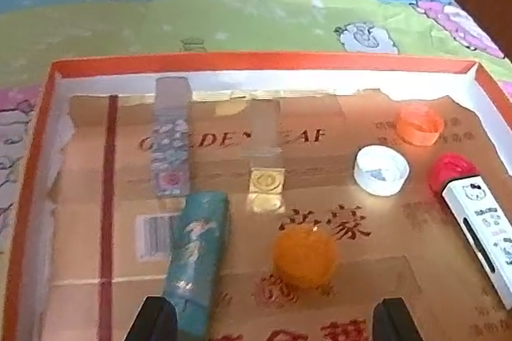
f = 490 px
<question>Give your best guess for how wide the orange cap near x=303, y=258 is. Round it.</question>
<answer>approx. 3 centimeters</answer>
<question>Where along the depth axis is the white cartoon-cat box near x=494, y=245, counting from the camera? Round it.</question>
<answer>approx. 24 centimeters</answer>
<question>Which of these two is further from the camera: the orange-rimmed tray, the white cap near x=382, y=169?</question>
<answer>the white cap</answer>
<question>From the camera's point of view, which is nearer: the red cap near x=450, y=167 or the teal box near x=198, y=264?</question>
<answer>the teal box</answer>
